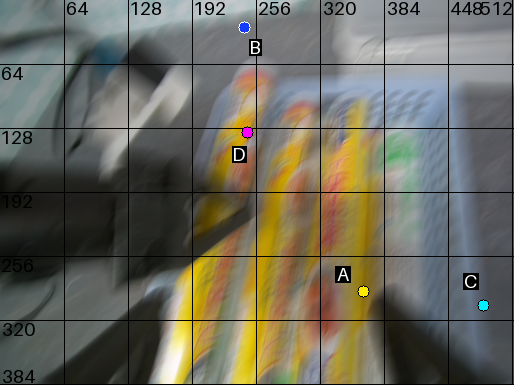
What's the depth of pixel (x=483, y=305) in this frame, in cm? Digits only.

19.6

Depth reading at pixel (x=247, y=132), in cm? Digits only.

20.8

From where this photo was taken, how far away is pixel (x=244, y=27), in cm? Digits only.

46.4

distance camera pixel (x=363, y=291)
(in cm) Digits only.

20.3

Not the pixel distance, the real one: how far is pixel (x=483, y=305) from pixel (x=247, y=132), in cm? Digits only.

27.2

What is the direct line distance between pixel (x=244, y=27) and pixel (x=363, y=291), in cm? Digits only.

51.4

